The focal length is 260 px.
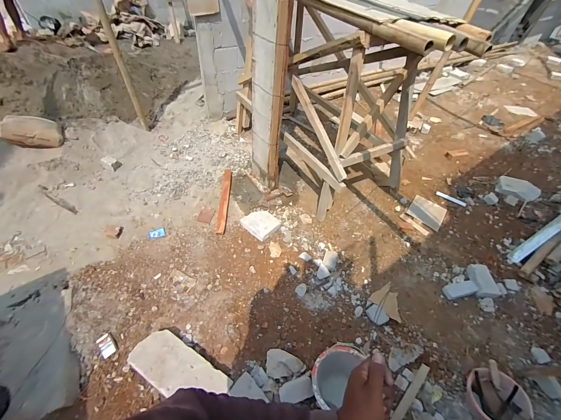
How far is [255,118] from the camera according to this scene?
1908mm

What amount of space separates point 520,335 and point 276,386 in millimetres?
1437

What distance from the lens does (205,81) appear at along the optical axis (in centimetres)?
260.1

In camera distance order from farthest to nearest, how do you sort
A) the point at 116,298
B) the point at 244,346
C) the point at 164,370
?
the point at 116,298 > the point at 244,346 > the point at 164,370

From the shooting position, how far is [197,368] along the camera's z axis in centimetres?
126.6

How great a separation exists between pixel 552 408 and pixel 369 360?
1635 millimetres

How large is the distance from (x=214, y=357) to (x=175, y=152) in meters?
1.901

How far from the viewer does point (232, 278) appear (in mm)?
1694

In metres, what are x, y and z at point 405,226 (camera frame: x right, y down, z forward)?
(0.975, 0.130, 2.043)

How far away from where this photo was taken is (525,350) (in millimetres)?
1454

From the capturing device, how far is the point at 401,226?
2.038 meters

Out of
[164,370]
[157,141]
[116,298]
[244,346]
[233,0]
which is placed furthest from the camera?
[157,141]

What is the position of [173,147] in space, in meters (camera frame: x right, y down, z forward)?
(-1.045, -0.609, 2.571)

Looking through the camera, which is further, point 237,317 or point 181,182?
point 181,182

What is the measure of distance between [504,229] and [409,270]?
3.265ft

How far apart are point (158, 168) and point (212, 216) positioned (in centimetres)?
81.0

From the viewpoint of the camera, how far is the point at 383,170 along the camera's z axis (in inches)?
91.34

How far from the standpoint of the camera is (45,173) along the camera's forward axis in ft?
6.880

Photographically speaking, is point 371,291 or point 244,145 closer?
point 371,291

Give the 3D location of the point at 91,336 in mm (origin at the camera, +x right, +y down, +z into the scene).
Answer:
(-1021, 682, 1418)

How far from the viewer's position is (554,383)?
4.351 feet

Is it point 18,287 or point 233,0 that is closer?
point 18,287

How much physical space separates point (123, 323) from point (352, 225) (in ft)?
5.277
